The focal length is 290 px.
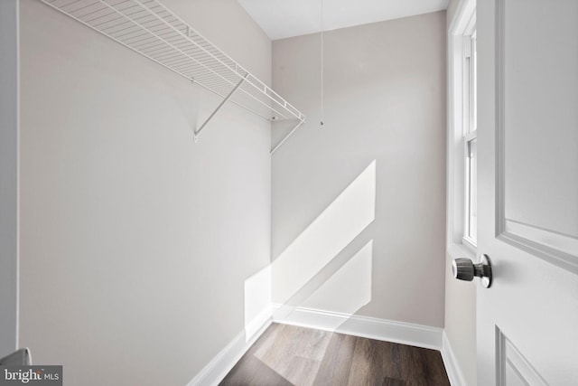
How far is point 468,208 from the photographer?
1.73 m

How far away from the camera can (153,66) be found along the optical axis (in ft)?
4.07

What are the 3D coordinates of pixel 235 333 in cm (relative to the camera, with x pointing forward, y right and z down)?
(190, -35, 91)

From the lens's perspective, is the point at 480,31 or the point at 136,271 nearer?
the point at 480,31

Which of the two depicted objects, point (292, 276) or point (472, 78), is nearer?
point (472, 78)

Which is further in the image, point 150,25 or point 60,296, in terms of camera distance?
point 150,25

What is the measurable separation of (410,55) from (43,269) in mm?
2305

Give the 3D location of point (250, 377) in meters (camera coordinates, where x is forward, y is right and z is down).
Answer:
(1.71, -0.23, 1.08)

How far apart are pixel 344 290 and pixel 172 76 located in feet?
5.99

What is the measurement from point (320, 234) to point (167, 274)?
125 centimetres

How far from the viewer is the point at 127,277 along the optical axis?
1142 millimetres

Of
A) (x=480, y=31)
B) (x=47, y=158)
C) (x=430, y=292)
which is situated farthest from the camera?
(x=430, y=292)

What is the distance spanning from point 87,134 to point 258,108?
1354 mm

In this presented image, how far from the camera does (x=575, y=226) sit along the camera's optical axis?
39 cm

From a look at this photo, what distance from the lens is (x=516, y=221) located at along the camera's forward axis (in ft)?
1.78

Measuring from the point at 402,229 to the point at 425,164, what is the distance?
0.48 meters

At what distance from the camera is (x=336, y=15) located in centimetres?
206

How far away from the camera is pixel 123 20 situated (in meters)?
1.05

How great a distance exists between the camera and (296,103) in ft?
7.64

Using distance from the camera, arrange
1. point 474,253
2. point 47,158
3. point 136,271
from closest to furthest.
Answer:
point 47,158
point 136,271
point 474,253

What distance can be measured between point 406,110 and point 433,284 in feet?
4.01

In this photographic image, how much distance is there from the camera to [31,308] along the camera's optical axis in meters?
0.83

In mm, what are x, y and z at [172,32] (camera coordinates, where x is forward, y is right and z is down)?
(1288, -512, -706)
